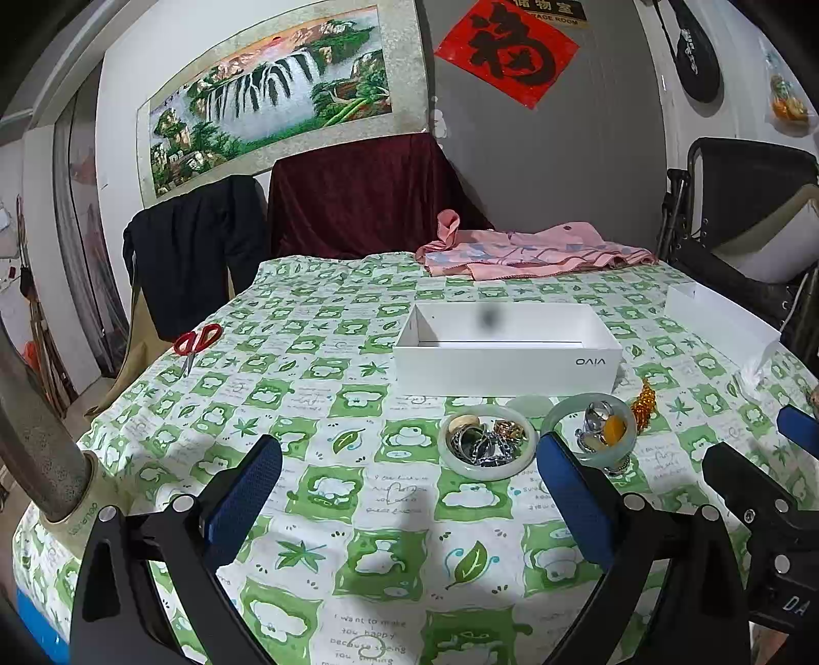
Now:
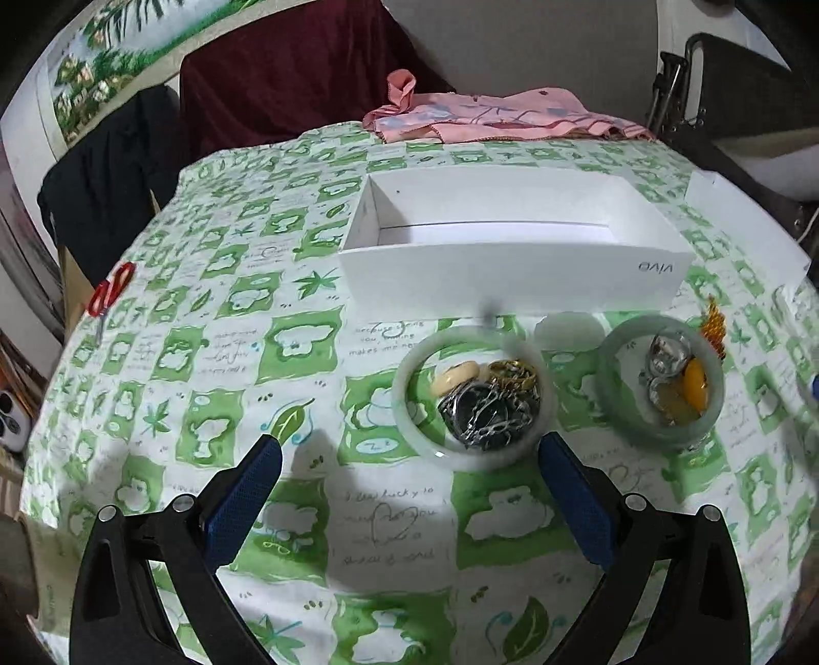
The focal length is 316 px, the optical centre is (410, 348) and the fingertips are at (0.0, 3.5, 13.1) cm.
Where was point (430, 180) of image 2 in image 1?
[458, 313]
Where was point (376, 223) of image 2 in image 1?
[417, 337]
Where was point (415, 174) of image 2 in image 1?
[448, 307]
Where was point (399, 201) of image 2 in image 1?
[434, 324]
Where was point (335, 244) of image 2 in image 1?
[388, 347]
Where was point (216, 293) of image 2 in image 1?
[300, 363]
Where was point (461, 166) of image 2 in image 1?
[482, 302]
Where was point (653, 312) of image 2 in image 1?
[600, 394]
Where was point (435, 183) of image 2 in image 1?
[461, 314]
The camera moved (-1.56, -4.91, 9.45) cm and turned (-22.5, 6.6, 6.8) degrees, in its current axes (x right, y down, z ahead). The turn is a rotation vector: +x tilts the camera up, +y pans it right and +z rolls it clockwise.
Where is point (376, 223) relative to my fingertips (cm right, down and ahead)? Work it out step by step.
Match in image 1: (417, 337)
Lens distortion: too large to triangulate
Depth by eye ≈ 20.0 cm
Right of the camera ≈ -2.3 cm
Down from the camera ≈ -8.4 cm
Offset = (right, down, depth) - fingertips = (-2.3, -8.4, 20.0) - (0.0, 3.5, 13.1) = (-2.3, -11.9, 6.9) cm
If I closed now, would that point be between the fingertips? no
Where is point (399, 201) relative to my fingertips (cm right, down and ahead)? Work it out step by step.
Match in image 1: (434, 324)
Lens distortion: small
Corrected for the turn = (434, 324) rotated by (22.5, -6.6, -6.8) degrees = (386, 188)
Shift in x = 386 - 399 = -13 px
Pixels from centre = 386 - 410 = -24 px
Depth = (focal length * move right - pixels from centre * move ahead) / shift = (316 * (-1.56) - (-24) * 9.45) / (-13) = (-492.96 - (-226.8)) / (-13) = -266.16 / (-13) = 20.5 cm
Right of the camera ≈ -0.8 cm
Down from the camera ≈ -10.3 cm
Offset = (right, down, depth) - fingertips = (-0.8, -10.3, 20.5) - (0.0, 3.5, 13.1) = (-0.8, -13.8, 7.4) cm
If I closed now, would that point be between the fingertips? no
